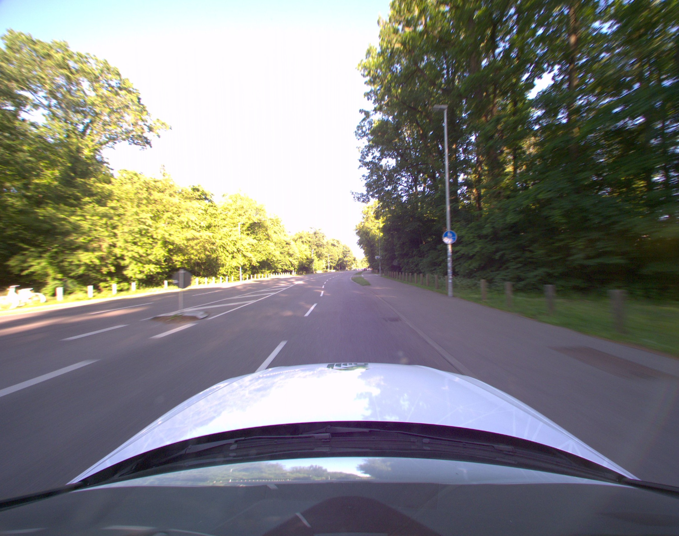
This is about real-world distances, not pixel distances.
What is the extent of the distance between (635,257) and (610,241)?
1.20m

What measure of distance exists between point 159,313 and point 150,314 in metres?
0.26

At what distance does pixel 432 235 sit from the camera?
27.8 m

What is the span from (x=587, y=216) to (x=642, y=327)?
764 centimetres

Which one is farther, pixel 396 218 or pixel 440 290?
pixel 396 218

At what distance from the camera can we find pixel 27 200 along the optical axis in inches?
761

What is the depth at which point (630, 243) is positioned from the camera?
26.8 feet

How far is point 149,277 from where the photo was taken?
2320 centimetres

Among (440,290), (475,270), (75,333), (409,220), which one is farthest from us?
(409,220)

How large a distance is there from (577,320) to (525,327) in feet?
3.89

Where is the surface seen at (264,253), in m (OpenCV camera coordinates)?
(-13.18, -2.10, 42.18)

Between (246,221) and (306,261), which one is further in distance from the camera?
(306,261)

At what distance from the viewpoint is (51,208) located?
18491mm

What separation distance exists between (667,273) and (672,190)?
2.54 m

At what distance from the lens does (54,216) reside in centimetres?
1647

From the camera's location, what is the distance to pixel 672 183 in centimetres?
806

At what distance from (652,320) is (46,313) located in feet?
60.6

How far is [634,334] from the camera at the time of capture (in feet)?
15.2

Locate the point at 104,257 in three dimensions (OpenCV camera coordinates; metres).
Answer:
(-16.80, -0.64, 17.82)

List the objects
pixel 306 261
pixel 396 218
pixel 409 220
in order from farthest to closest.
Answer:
pixel 306 261, pixel 409 220, pixel 396 218

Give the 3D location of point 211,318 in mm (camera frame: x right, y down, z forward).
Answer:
(-4219, 1630, 8094)

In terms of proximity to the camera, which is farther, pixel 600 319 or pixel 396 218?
pixel 396 218

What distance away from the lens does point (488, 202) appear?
13714mm
